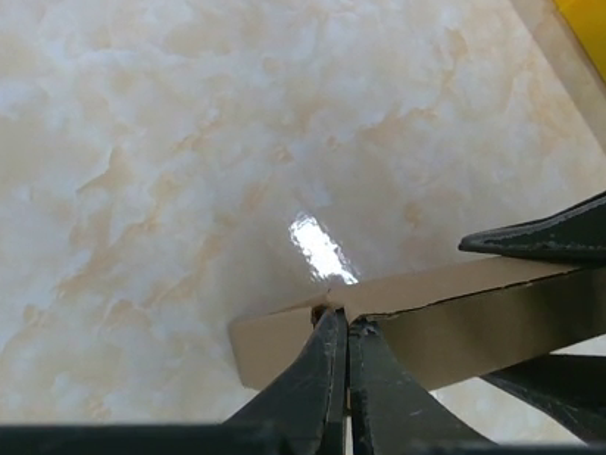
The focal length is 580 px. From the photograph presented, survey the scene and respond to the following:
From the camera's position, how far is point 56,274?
0.850ft

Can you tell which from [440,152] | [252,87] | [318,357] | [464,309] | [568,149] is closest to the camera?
[318,357]

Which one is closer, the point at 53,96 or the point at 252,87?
the point at 53,96

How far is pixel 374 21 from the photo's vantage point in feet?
1.090

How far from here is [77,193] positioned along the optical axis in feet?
0.879

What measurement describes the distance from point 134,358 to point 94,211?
0.227ft

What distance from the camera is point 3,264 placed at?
0.254 metres

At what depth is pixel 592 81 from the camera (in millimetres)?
375

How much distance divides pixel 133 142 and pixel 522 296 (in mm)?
195

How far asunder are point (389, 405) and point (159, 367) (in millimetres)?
199

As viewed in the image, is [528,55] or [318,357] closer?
[318,357]

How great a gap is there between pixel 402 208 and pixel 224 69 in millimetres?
118

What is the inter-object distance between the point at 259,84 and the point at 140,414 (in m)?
0.171

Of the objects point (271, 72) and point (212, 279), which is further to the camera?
point (271, 72)

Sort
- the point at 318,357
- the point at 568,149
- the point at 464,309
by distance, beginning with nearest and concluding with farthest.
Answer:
the point at 318,357, the point at 464,309, the point at 568,149

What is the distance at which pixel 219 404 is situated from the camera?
0.880ft

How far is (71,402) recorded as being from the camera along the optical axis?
0.823ft

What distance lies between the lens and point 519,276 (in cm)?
16.7

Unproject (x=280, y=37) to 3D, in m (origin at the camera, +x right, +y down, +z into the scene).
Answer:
(-0.012, -0.101, 0.312)

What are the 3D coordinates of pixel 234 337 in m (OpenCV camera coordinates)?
(-0.032, 0.052, 0.271)

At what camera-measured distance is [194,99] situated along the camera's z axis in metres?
0.292

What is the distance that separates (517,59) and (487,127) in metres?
0.054

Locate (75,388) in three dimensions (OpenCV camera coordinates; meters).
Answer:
(-0.098, 0.070, 0.253)
